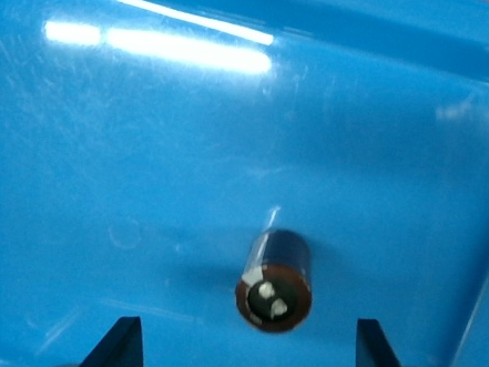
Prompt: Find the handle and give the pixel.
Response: Not visible

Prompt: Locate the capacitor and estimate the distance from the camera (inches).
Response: 274,279, 6.4in

